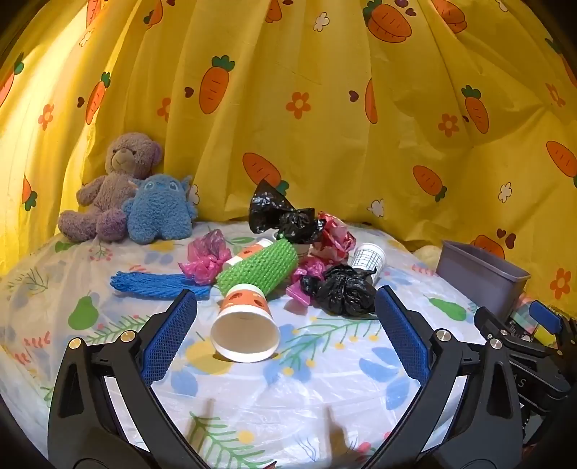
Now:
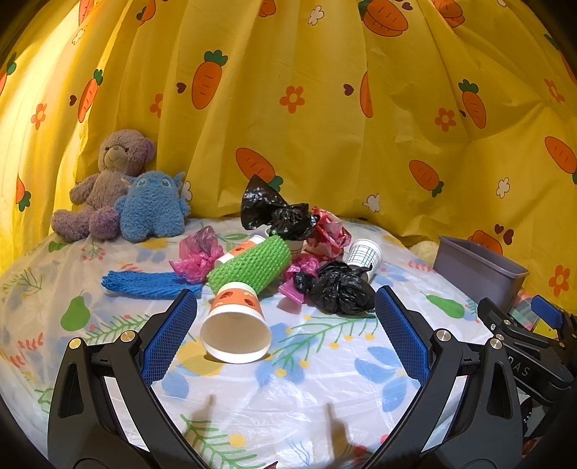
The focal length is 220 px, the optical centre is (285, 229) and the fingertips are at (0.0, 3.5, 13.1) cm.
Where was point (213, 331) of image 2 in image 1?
[222, 331]
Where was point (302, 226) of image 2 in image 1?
[309, 230]
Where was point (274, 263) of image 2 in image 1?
[282, 266]
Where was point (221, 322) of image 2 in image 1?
[231, 322]
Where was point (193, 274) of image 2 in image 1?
[202, 276]
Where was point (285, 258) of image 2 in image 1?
[292, 261]
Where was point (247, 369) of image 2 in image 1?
[255, 368]
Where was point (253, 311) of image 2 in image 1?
[263, 311]
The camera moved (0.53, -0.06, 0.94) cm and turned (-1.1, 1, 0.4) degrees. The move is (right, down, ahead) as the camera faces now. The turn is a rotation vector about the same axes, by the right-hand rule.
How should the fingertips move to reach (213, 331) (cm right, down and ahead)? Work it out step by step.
Same point in image 1: (222, 331)
Lens distortion: too large to triangulate
Estimated depth ≈ 18.9 cm
Right of the camera ≈ -7.0 cm
Down from the camera ≈ 9.9 cm
Offset = (right, down, depth) - fingertips = (-7.0, 9.9, 18.9) - (0.0, 3.5, 13.1) = (-7.0, 6.4, 5.8) cm
Would the fingertips close on that exact spot? no
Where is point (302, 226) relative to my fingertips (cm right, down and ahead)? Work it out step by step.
Same point in image 1: (309, 230)
Lens distortion: small
With the camera's turn undone = (309, 230) rotated by (1.1, -1, -0.4) degrees = (305, 226)
Disparity in x = 305 - 302 = 3 px, too small to triangulate
Estimated depth ≈ 31.9 cm
Right of the camera = (x - centre x) * depth / focal length = (302 - 285) * 31.9 / 220 = 2.5 cm
Down from the camera = (y - centre y) * depth / focal length = (226 - 229) * 31.9 / 220 = -0.4 cm
Offset = (right, down, depth) - fingertips = (2.5, -0.4, 31.9) - (0.0, 3.5, 13.1) = (2.5, -3.9, 18.8) cm
Would the fingertips close on that exact spot? no
